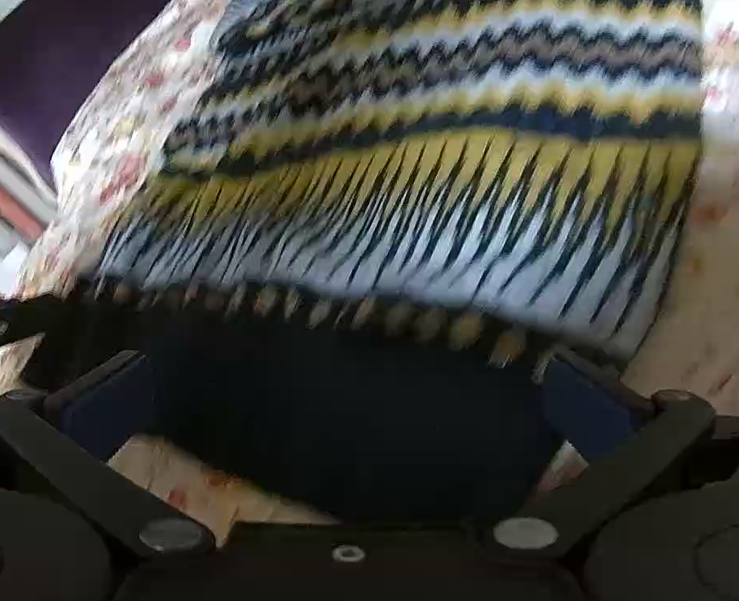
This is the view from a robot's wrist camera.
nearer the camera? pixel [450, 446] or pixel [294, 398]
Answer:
pixel [450, 446]
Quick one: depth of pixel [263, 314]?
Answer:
approx. 266mm
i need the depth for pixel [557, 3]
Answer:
approx. 271mm
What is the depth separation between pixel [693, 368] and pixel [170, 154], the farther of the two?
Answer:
approx. 252mm
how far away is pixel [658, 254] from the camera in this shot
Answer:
approx. 182mm
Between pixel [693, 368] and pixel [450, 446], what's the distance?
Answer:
approx. 78mm
